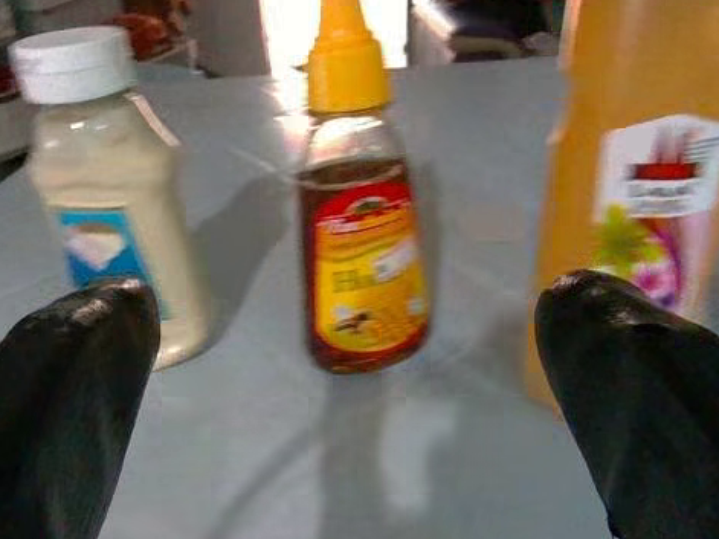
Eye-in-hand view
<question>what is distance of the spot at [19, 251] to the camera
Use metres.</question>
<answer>about 0.399 metres</answer>
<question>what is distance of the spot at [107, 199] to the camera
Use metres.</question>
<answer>about 0.234 metres</answer>
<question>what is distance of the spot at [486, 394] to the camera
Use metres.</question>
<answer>about 0.258 metres</answer>
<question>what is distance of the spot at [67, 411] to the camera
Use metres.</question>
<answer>about 0.067 metres</answer>
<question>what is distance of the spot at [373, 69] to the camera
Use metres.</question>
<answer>about 0.218 metres</answer>
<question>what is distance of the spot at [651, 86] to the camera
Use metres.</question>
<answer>about 0.172 metres</answer>
